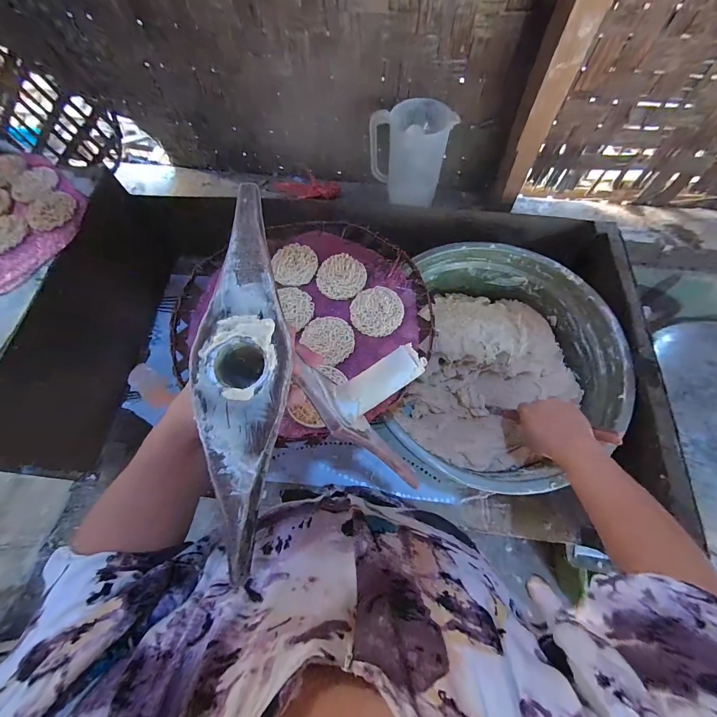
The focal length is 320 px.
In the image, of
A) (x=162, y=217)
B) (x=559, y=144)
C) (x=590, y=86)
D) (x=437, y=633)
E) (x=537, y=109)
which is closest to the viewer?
(x=437, y=633)

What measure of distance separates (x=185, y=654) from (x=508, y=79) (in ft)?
2.663

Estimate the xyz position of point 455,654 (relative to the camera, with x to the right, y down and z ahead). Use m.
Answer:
(0.061, 0.188, 0.203)

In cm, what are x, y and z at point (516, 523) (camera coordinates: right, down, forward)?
(27.3, 28.8, 56.1)

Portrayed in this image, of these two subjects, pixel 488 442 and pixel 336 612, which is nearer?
pixel 336 612

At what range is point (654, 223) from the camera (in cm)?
70.3

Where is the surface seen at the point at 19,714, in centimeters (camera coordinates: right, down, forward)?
(-17.1, 18.0, 16.2)

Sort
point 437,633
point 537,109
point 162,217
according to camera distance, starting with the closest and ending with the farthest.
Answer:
point 437,633
point 537,109
point 162,217

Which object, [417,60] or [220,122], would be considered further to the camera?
[220,122]

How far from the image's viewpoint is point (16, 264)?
51.5cm

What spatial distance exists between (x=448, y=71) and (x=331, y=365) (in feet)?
1.766

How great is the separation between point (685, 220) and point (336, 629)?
1024 mm

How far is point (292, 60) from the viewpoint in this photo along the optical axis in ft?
1.851

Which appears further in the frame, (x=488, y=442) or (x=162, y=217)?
(x=162, y=217)

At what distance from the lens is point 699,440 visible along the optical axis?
0.517 meters

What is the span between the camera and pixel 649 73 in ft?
1.722

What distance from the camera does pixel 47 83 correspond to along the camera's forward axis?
64.4 cm

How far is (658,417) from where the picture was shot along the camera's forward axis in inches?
17.43

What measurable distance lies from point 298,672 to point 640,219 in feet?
3.169

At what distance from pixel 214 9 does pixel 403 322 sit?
23.11 inches

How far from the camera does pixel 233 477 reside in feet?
0.676

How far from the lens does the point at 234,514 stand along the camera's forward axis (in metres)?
0.202

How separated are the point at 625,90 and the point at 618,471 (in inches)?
24.70
